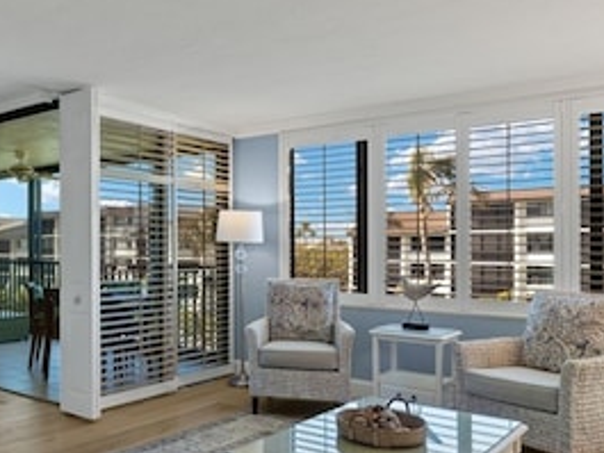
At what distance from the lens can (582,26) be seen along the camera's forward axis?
3590mm

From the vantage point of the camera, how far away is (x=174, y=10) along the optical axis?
2.88 m

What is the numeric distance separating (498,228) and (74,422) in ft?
10.9

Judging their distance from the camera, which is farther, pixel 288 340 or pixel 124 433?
pixel 288 340

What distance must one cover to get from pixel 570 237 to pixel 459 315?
91 cm

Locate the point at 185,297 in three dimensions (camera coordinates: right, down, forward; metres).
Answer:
(-1.06, 0.63, 5.35)

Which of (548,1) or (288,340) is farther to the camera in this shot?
(288,340)

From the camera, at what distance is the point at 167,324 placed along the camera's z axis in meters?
4.99

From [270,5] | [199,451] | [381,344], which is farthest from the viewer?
[381,344]

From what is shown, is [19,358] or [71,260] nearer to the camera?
[71,260]

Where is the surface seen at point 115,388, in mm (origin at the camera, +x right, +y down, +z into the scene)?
(-1427, 1230, 4408)

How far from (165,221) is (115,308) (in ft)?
3.05

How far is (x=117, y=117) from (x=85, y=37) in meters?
1.42

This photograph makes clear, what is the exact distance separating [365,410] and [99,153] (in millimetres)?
2719

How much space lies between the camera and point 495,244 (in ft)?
16.0

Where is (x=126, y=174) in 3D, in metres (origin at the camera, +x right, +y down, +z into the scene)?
(-1.39, -0.41, 4.63)

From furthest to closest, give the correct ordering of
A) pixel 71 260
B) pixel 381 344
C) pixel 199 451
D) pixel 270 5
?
pixel 381 344, pixel 71 260, pixel 199 451, pixel 270 5

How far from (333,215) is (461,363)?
75.8 inches

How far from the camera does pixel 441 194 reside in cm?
507

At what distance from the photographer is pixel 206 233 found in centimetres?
562

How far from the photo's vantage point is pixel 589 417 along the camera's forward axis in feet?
11.7

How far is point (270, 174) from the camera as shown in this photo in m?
5.83

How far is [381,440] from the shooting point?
8.20ft
